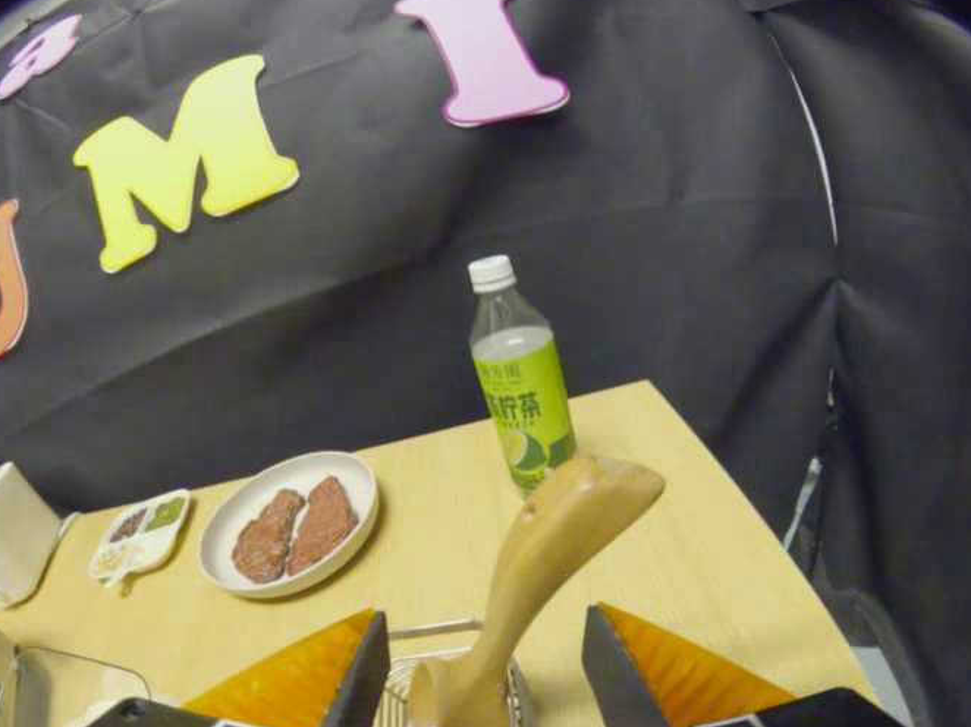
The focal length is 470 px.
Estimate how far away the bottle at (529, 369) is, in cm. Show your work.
Real size ≈ 5.8 cm
Edge pixels: (480, 382), (559, 362)
Apparent size = √((559 - 480)² + (382 - 362)²) = 81 px
Depth = focal length × real size / apparent size = 470 × 5.8 / 81 = 33.7 cm
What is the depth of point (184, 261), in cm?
54.7
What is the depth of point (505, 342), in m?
0.318
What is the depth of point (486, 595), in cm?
31.6
